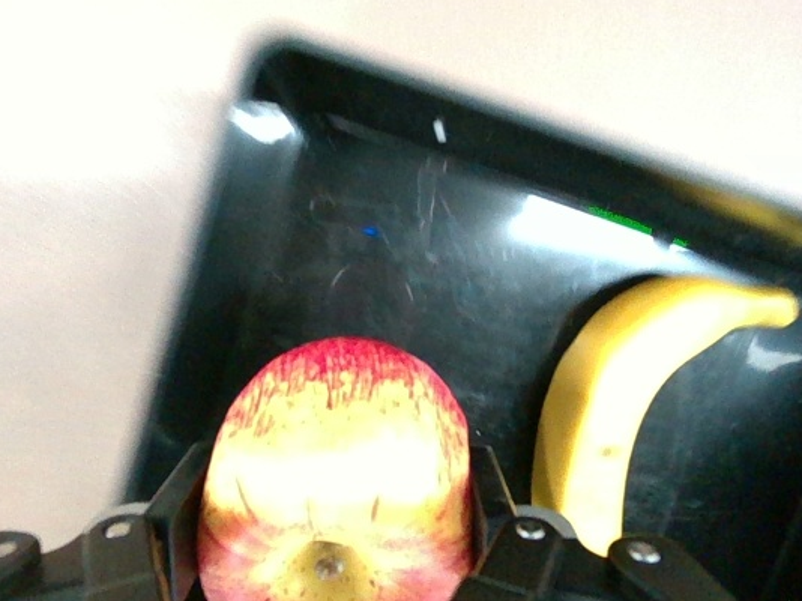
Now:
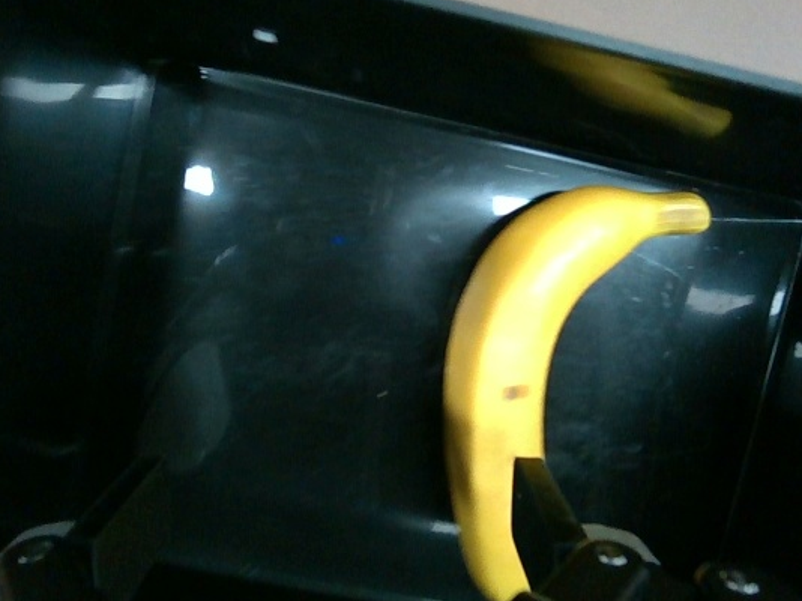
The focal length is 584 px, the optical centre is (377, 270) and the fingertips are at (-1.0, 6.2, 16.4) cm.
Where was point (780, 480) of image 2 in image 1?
out of view
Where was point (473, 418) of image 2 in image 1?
[570, 469]
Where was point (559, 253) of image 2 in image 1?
[662, 337]
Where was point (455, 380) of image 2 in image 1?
[550, 433]
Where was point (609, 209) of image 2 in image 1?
[710, 303]
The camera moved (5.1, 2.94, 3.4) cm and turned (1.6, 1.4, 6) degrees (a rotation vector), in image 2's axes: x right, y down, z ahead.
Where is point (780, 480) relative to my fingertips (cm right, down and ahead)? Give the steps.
Match in image 1: out of view, so can't triangulate
Depth by eye ≈ 24.8 cm
Right of the camera ≈ 17.3 cm
Down from the camera ≈ 9.0 cm
From the fingertips = (right, down, depth) - fingertips = (17.3, 9.0, 24.8) - (-1.0, 6.2, 16.4) = (18.3, 2.8, 8.4) cm
Between the fingers? no
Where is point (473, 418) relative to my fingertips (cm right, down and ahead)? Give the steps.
Match in image 1: (570, 469)
Lens distortion: small
With the camera's turn undone = (570, 469) rotated by (-1.6, -1.4, -6) degrees = (577, 465)
Shift in x = 577 - 473 = 104 px
Pixels from centre = 577 - 377 = 200 px
Depth = (focal length * move right - pixels from centre * move ahead) / shift = (584 * 5.1 - 200 * 3.4) / 104 = (2978.4 - 680) / 104 = 2298.4 / 104 = 22.1 cm
Right of the camera = (x - centre x) * depth / focal length = (473 - 377) * 22.1 / 584 = 3.6 cm
Down from the camera = (y - centre y) * depth / focal length = (418 - 270) * 22.1 / 584 = 5.6 cm
From the fingertips = (right, down, depth) - fingertips = (3.6, 5.6, 22.1) - (-1.0, 6.2, 16.4) = (4.6, -0.6, 5.7) cm
Between the fingers? no
